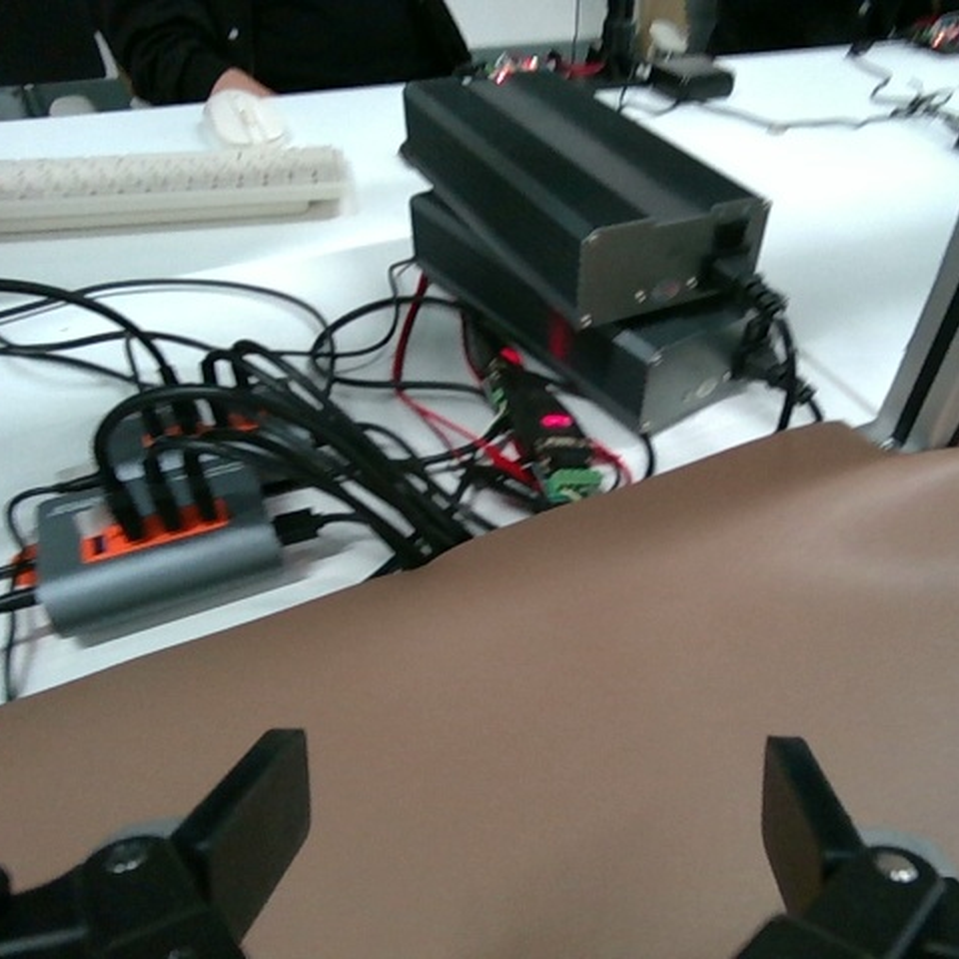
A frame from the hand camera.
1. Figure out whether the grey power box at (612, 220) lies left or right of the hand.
right
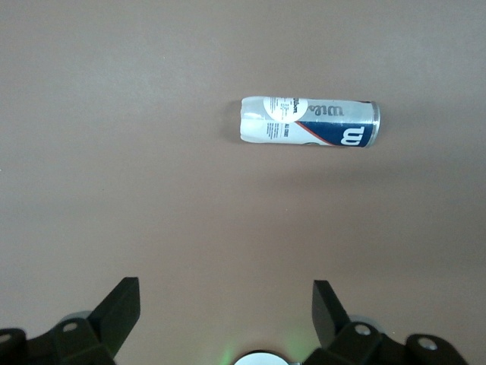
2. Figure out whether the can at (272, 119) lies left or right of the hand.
right
